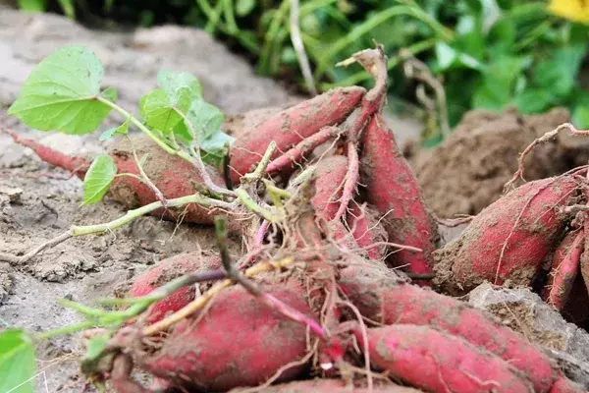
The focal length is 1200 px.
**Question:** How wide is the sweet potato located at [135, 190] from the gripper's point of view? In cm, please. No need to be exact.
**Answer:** Around 6 cm

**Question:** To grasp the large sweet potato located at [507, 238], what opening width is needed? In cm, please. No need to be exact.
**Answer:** Around 7 cm

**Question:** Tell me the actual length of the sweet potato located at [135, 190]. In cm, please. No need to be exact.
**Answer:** Around 19 cm

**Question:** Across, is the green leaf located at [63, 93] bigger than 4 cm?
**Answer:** Yes

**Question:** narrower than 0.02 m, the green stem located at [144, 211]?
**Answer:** Yes

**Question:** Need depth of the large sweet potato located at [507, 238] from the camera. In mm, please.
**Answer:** Around 953 mm

